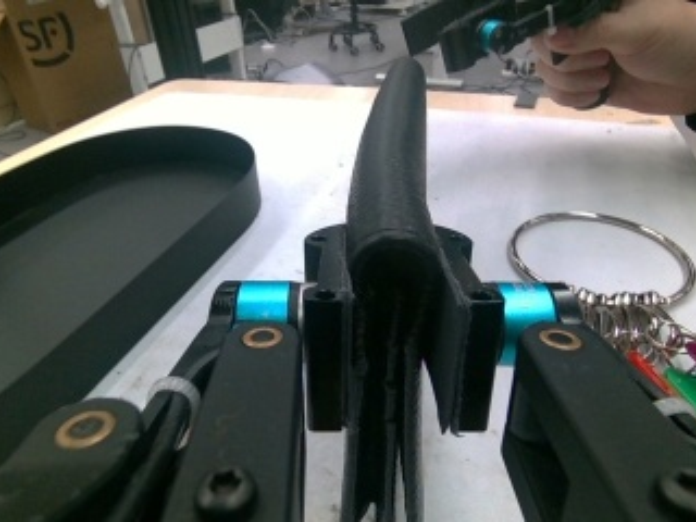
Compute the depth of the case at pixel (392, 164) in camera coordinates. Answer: 11.3 centimeters
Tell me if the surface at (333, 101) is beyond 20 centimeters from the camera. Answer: Yes
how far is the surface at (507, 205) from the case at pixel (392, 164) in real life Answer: 20.4 centimeters
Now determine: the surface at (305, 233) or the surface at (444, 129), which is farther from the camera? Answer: The surface at (444, 129)
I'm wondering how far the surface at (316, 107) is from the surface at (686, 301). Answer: 35.0 centimeters
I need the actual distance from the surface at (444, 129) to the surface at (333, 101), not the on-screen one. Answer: 13.1 centimeters
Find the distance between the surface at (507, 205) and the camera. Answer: 29.7 centimeters
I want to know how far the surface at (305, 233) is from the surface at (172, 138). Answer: 14.9 centimeters
